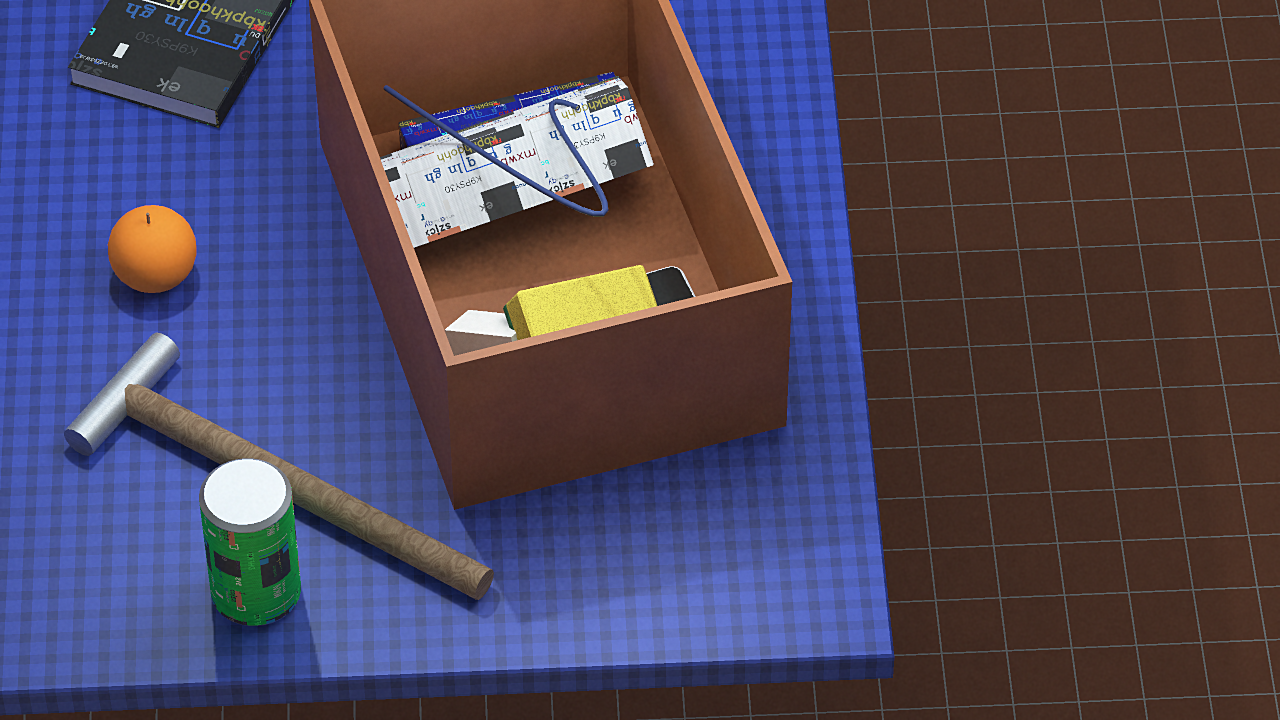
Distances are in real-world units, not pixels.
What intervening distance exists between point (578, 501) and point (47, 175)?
52.8 centimetres

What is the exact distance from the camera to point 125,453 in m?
3.417

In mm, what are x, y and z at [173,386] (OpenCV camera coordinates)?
(-353, 20, 3457)

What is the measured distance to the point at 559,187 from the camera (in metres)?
3.481

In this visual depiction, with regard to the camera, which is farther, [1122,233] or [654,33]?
[1122,233]

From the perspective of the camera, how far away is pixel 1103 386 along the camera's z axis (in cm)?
437.2

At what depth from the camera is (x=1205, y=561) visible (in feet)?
13.919

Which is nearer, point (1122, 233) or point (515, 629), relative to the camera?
point (515, 629)

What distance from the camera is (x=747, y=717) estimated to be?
13.560 ft

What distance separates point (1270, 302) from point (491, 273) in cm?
116.8

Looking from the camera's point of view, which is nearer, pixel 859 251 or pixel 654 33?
pixel 654 33

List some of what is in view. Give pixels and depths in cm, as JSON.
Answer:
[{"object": "box", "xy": [527, 143], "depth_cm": 347.2}, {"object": "can", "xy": [250, 541], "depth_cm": 323.4}]

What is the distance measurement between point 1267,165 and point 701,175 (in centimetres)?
122.0

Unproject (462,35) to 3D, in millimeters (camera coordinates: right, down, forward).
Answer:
(-138, -253, 3555)

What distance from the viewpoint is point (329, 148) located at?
11.708ft

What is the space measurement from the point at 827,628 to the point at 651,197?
1.409ft

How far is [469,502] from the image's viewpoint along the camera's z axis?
11.100ft

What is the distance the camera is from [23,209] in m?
3.568
